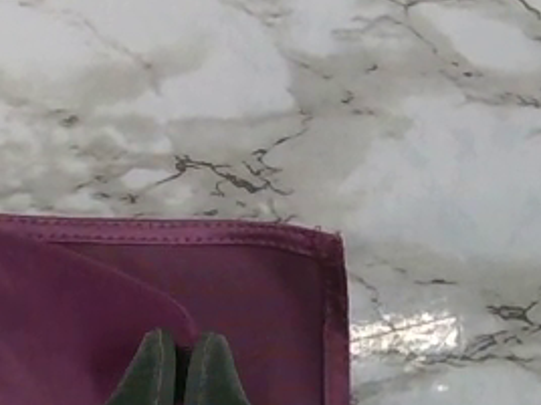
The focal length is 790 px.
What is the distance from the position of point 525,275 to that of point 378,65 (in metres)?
0.08

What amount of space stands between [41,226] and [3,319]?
29 millimetres

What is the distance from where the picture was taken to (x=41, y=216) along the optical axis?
230 mm

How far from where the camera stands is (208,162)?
0.24m

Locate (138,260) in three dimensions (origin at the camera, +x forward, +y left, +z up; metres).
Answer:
(0.234, 0.040, -0.018)

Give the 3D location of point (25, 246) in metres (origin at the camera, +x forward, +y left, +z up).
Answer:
(0.226, 0.072, -0.013)

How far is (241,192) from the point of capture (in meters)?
0.24

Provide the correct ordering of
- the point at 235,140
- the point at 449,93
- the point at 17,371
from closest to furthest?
the point at 17,371
the point at 235,140
the point at 449,93

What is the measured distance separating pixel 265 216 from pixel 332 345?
4.5 cm

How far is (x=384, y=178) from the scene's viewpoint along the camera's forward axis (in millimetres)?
257

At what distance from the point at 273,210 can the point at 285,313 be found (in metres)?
0.03

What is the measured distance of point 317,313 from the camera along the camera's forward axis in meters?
0.24

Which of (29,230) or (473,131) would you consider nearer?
(29,230)

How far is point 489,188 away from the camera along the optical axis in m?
0.27

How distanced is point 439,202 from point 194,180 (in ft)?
0.26

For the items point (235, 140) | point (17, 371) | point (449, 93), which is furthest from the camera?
point (449, 93)

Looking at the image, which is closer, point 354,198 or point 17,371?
point 17,371

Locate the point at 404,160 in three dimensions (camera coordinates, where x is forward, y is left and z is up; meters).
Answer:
(0.260, -0.043, 0.013)

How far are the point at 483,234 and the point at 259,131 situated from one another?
0.08 metres

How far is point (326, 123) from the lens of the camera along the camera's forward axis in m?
0.26

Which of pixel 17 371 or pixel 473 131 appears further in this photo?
pixel 473 131

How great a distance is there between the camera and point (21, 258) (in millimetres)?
226

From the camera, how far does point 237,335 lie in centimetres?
23.6
